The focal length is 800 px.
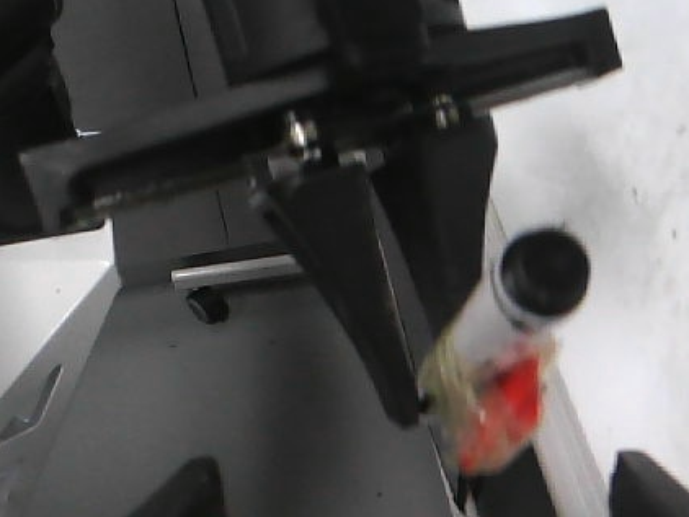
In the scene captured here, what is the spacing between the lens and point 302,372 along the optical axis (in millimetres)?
1295

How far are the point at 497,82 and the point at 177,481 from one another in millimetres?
152

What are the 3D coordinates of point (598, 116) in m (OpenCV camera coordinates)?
(0.102, -0.057, 0.316)

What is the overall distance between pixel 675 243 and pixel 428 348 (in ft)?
0.345

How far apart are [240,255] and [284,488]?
378mm

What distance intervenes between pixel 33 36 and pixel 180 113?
0.272 metres

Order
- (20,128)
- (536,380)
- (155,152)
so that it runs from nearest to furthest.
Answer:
(536,380)
(155,152)
(20,128)

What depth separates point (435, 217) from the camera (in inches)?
8.28

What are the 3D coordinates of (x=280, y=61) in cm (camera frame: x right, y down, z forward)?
(-1.4, -4.4, 18.5)

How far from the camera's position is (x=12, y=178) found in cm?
44.1

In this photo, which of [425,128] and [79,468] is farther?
[79,468]

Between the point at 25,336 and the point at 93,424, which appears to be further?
the point at 93,424

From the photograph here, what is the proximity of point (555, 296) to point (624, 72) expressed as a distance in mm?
220

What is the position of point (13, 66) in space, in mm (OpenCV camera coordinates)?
(-162, -94, 420)

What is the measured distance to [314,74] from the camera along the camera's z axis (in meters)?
0.187

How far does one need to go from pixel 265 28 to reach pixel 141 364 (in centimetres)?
122.5

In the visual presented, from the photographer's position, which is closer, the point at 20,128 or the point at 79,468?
the point at 20,128

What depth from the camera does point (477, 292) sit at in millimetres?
146

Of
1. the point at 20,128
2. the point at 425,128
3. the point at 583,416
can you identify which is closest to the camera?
the point at 425,128

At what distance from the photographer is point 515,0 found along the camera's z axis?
0.376 m

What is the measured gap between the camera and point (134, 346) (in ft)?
4.492

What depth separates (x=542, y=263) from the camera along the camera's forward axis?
122 millimetres

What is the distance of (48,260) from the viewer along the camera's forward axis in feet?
1.554
